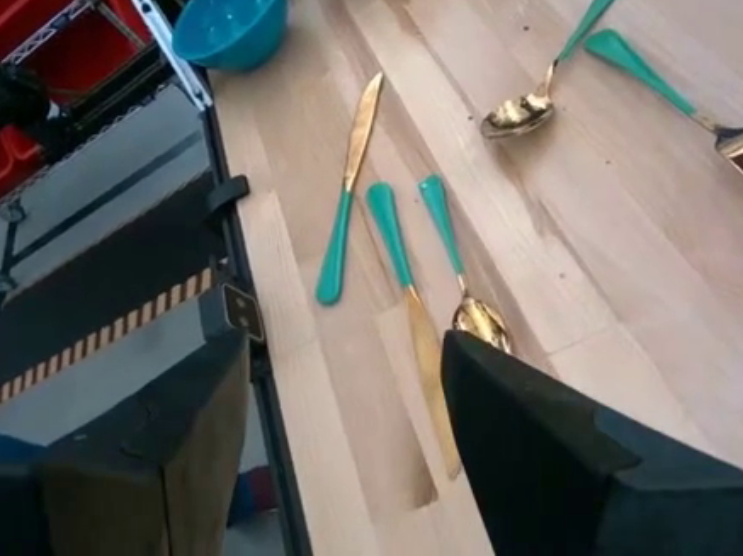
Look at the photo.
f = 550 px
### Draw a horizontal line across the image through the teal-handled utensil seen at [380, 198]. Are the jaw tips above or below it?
below

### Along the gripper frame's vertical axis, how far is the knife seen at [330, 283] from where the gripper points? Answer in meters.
0.122 meters down

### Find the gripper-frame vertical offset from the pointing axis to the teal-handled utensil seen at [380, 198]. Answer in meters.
0.061 meters down

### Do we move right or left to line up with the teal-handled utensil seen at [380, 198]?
right

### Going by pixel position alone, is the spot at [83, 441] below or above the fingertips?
below

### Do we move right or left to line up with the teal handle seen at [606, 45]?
right

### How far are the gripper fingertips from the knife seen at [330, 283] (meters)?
approx. 0.333 meters

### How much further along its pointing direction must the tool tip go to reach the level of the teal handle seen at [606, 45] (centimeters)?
approx. 33.9 centimeters

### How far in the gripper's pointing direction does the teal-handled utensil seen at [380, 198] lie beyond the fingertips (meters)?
approx. 0.344 meters

